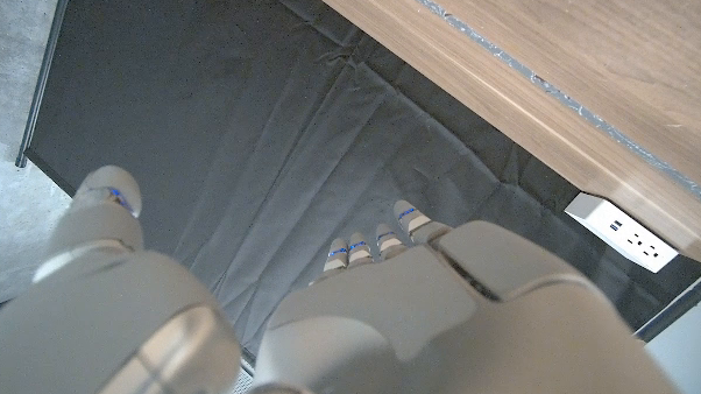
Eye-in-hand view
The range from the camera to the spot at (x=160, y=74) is 67 centimeters.
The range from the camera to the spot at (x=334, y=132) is 59 centimeters.
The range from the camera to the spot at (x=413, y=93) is 54 centimeters.
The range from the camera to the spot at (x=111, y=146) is 74 centimeters.
